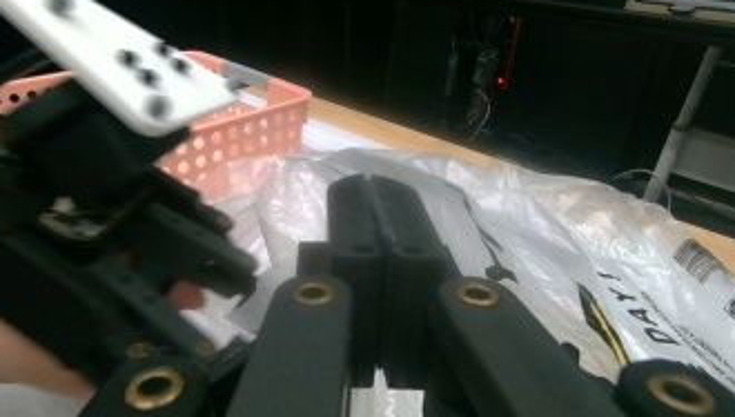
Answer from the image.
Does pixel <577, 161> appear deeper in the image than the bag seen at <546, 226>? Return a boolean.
true
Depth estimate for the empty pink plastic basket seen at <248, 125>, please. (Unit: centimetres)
37.8 centimetres
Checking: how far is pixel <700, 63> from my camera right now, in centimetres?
138.4 centimetres
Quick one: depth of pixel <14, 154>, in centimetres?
13.6 centimetres
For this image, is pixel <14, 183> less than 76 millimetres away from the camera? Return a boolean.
false
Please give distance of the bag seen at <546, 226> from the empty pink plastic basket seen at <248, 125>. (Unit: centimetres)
23.4 centimetres
